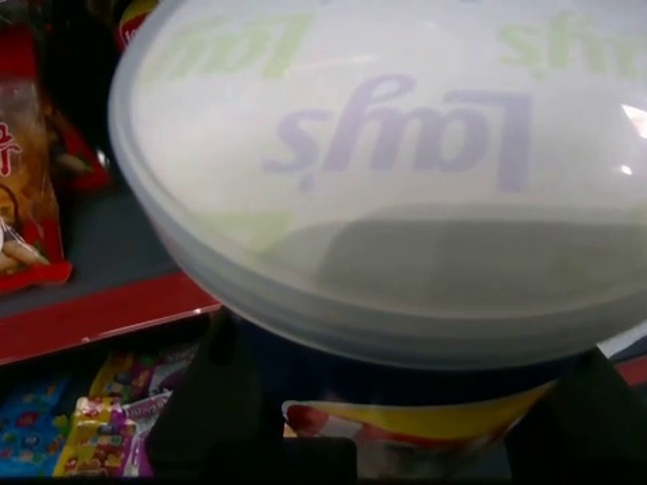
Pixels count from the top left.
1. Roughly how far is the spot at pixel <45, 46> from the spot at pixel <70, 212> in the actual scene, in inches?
around 7.3 in
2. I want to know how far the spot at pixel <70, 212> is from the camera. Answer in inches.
around 18.6 in
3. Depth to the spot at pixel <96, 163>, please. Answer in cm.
around 50.9 cm
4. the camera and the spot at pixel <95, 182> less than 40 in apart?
yes
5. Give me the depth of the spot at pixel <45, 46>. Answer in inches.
around 19.4 in
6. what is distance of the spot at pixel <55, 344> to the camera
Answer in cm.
around 37.9 cm
